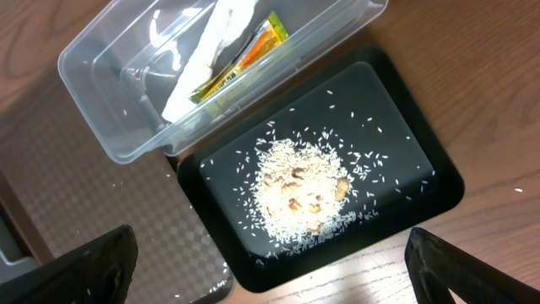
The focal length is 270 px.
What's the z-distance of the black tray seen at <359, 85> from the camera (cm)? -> 30.6 cm.
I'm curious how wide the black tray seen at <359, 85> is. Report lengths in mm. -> 200 mm.
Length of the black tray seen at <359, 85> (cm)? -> 28.3 cm.
